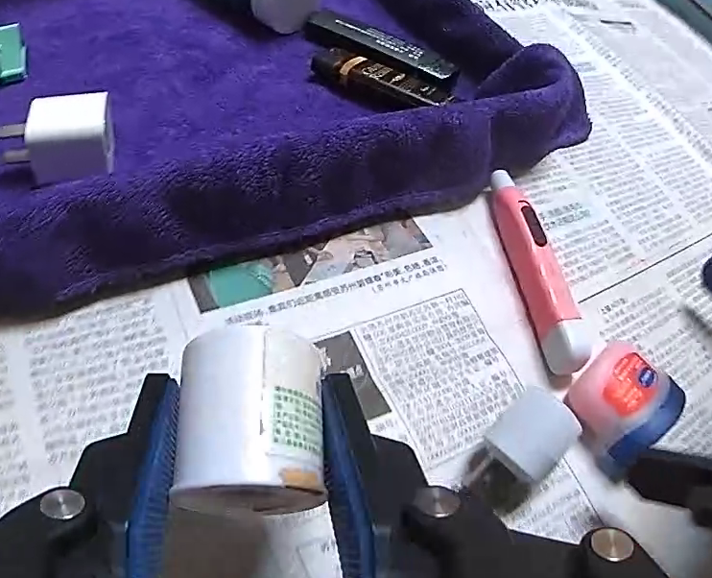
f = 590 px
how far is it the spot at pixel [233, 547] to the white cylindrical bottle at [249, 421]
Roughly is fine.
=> I'd say 6 centimeters.
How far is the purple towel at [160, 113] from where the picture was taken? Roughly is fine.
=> 23 centimeters, roughly.
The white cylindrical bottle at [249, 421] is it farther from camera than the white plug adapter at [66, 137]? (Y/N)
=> N
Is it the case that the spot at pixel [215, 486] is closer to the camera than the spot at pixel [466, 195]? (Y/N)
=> Y
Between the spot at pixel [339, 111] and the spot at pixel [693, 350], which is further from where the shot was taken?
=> I'd go with the spot at pixel [339, 111].
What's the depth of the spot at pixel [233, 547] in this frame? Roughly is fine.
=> Depth: 14 centimeters.
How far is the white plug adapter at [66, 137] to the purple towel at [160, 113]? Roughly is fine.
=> Roughly 6 centimeters.
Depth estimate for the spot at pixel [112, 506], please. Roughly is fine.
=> The spot at pixel [112, 506] sits about 8 centimeters away.
